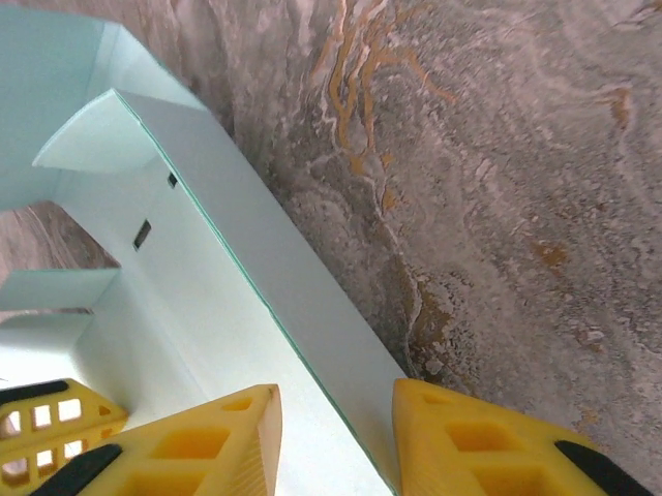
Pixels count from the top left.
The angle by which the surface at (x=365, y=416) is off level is 81°.
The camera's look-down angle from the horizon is 60°.
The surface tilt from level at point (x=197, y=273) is 1°.
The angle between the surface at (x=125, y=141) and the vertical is 3°.
